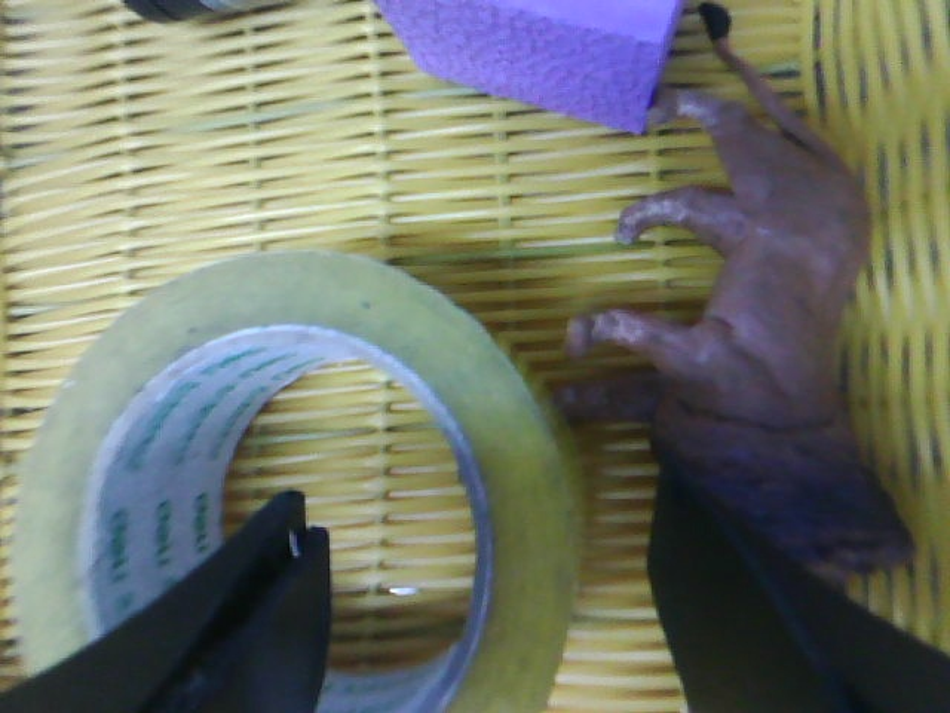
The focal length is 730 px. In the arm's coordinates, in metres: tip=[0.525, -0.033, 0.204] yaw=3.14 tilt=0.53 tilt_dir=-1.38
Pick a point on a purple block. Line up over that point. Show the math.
Purple block: at (575, 58)
Spot straight below the gripper: (495, 533)
Error right in the image ≈ 0.018 m
Error up in the image ≈ 0.091 m
Image right, in the arm's axes = (cos(yaw), sin(yaw)) = (cos(3.14), sin(3.14)) = (-1.000, 0.002)
Image up, in the arm's axes = (-sin(yaw), cos(yaw)) = (-0.002, -1.000)
Move = error right * image right + error up * image up = 0.018 * (-1.000, 0.002) + 0.091 * (-0.002, -1.000) = (-0.018, -0.091) m
Target = tip + move = (0.525, -0.033) + (-0.018, -0.091) = (0.507, -0.124) m
Length of the move = sqrt((-0.018)^2 + (-0.091)^2) = 0.093 m
Lined up to begin with (within 0.02 m)? 0.093 >= 0.02, so no
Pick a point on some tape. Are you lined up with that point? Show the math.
Tape: at (146, 422)
Spot straight below the gripper: (495, 533)
Error right in the image ≈ -0.069 m
Error up in the image ≈ 0.021 m
Image right, in the arm's axes = (cos(yaw), sin(yaw)) = (cos(3.14), sin(3.14)) = (-1.000, 0.002)
Image up, in the arm's axes = (-sin(yaw), cos(yaw)) = (-0.002, -1.000)
Move = error right * image right + error up * image up = -0.069 * (-1.000, 0.002) + 0.021 * (-0.002, -1.000) = (0.069, -0.021) m
Target = tip + move = (0.525, -0.033) + (0.069, -0.021) = (0.594, -0.054) m
Length of the move = sqrt(0.069^2 + (-0.021)^2) = 0.072 m
Lined up (within 0.02 m)? 0.072 >= 0.02, so no
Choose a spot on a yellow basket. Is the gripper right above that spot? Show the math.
Yellow basket: at (169, 149)
Spot straight below the gripper: (495, 533)
Error right in the image ≈ -0.092 m
Error up in the image ≈ 0.099 m
Image right, in the arm's axes = (cos(yaw), sin(yaw)) = (cos(3.14), sin(3.14)) = (-1.000, 0.002)
Image up, in the arm's axes = (-sin(yaw), cos(yaw)) = (-0.002, -1.000)
Move = error right * image right + error up * image up = -0.092 * (-1.000, 0.002) + 0.099 * (-0.002, -1.000) = (0.092, -0.099) m
Target = tip + move = (0.525, -0.033) + (0.092, -0.099) = (0.617, -0.132) m
Length of the move = sqrt(0.092^2 + (-0.099)^2) = 0.135 m
Lined up (within 0.02 m)? 0.135 >= 0.02, so no
